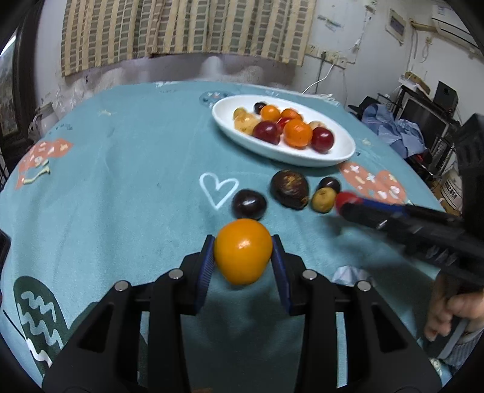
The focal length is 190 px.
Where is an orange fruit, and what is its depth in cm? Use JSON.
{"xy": [243, 251], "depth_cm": 9.8}
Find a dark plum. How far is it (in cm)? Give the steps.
Pixel: (249, 204)
Edge pixels: (231, 202), (267, 206)
Size in pixels = sqrt((267 - 231)^2 + (206 - 202)^2) = 36 px
Real size ≈ 3.2 cm
Distance from the camera = focal length * real size / size in pixels = 190 * 3.2 / 36 = 16.9 cm
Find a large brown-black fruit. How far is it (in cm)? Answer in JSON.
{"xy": [289, 189], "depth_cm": 18.1}
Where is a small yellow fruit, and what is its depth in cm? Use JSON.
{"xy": [324, 199], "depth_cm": 18.1}
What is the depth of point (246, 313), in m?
0.110
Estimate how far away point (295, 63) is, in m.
0.805
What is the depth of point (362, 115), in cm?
91.5
